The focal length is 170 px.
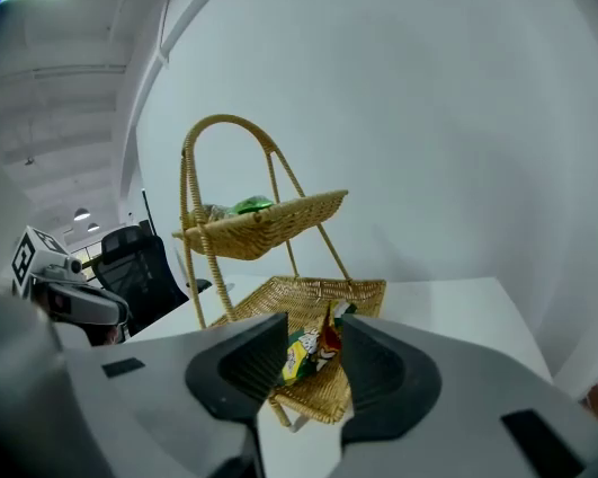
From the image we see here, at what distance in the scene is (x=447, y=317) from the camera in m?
0.198

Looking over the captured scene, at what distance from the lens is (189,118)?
0.597 meters

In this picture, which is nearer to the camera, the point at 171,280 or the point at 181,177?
the point at 181,177

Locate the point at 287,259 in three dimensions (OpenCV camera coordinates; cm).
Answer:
(-3.5, 6.5, 52.8)

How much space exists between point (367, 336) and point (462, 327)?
0.239 m

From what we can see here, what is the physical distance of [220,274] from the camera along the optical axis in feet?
0.450

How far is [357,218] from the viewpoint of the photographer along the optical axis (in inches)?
14.80

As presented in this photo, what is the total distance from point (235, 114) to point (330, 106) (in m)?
0.328

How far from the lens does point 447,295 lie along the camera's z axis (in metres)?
0.237

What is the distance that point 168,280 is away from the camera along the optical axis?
3.411ft

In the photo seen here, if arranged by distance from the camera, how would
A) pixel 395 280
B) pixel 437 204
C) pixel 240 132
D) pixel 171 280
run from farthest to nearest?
pixel 171 280 → pixel 240 132 → pixel 395 280 → pixel 437 204

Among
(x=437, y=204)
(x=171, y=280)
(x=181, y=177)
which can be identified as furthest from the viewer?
(x=171, y=280)

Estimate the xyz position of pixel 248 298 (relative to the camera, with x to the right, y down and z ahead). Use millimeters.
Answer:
(-106, 123, 343)

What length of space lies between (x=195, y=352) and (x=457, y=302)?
35.3 centimetres

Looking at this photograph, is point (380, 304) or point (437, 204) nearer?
point (380, 304)

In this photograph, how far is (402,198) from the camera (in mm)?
308

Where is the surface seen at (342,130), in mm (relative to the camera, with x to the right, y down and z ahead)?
(93, -239, 323)

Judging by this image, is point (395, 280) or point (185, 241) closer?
point (185, 241)

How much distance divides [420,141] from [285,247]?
437 mm

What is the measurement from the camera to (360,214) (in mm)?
369

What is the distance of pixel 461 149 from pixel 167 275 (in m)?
1.539

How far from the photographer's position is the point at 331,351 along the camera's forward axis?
188 mm

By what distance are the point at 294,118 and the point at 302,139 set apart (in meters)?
0.059
